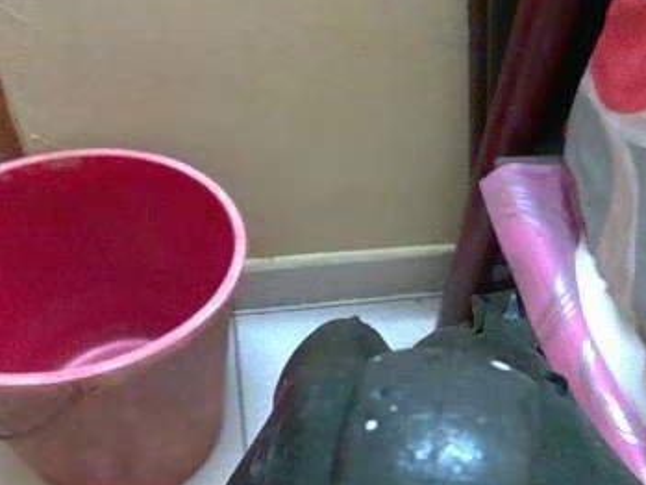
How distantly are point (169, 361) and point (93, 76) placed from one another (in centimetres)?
28.1

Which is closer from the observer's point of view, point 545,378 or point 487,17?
point 545,378

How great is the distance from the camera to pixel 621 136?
525mm

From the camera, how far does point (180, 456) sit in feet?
2.475

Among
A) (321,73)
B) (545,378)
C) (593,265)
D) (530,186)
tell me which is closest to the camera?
(545,378)

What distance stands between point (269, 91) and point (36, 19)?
21.3 cm

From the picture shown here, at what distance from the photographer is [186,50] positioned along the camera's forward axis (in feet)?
2.329

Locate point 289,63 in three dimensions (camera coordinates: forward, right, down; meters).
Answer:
(0.728, -0.030, -0.168)

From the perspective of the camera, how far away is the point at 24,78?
2.345ft

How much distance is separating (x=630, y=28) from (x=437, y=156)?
1.073 feet

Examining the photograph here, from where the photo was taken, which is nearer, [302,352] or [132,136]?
[302,352]

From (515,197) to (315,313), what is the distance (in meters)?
0.373

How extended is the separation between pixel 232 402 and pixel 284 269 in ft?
0.547

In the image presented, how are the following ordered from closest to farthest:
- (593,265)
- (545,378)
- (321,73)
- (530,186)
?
(545,378) → (593,265) → (530,186) → (321,73)

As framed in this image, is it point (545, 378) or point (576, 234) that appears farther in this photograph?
point (576, 234)

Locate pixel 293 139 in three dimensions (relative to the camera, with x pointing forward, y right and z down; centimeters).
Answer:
(78.9, -2.9, -10.5)

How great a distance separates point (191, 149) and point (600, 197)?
1.364ft

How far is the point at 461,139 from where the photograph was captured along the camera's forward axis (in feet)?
2.629

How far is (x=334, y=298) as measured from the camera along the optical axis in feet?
3.064

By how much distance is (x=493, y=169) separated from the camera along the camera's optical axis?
0.679 m

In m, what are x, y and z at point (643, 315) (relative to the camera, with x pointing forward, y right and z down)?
(0.498, 0.218, 0.049)

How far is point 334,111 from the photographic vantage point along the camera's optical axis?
2.528ft

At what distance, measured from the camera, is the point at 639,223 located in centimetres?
50.1
